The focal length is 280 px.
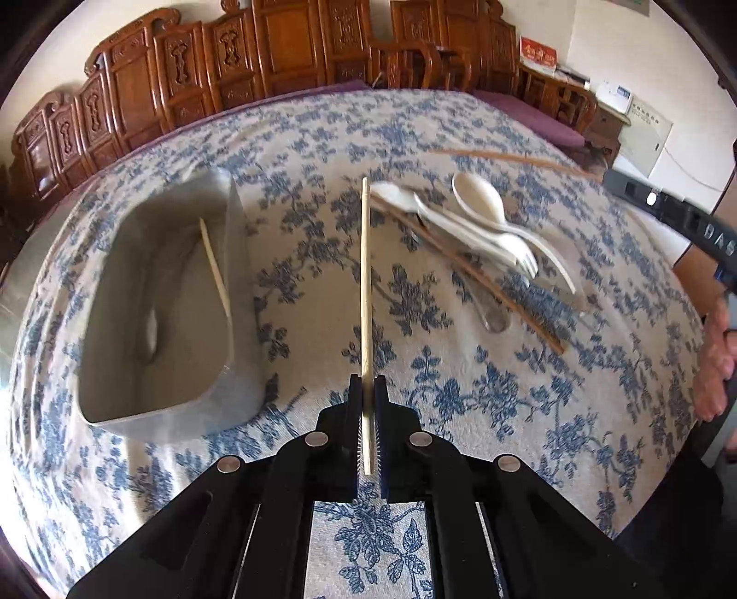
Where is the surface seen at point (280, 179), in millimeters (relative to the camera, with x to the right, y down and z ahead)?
(-97, -149, 280)

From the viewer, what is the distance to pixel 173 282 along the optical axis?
0.203 meters

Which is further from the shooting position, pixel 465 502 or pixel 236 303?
pixel 236 303

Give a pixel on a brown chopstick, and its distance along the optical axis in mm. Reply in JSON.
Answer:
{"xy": [495, 289], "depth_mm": 194}

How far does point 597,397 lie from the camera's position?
0.151 meters

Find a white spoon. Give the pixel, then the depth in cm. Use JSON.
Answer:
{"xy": [479, 203], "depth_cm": 24.0}

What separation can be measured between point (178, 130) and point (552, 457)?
4.528 ft

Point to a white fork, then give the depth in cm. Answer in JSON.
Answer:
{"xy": [502, 249], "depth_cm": 21.2}

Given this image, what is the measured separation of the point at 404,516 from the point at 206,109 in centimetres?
136.7

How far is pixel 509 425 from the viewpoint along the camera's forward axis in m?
0.147

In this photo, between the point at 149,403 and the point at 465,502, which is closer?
the point at 465,502

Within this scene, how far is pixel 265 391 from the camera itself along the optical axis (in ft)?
0.522

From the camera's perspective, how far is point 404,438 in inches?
3.01

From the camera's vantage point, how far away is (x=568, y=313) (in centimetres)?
19.0

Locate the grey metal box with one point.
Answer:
(239,258)

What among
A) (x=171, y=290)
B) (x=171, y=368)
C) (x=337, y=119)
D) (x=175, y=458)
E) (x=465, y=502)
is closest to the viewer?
(x=465, y=502)

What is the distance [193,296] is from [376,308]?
14.6 cm

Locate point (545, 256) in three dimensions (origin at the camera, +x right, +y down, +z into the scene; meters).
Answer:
(0.165, -0.053, 0.223)

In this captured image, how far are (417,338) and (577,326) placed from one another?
13.7 centimetres

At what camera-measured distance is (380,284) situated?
0.202m

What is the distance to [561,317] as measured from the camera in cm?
18.7

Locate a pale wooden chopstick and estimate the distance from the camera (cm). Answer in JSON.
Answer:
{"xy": [365, 276], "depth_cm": 16.0}
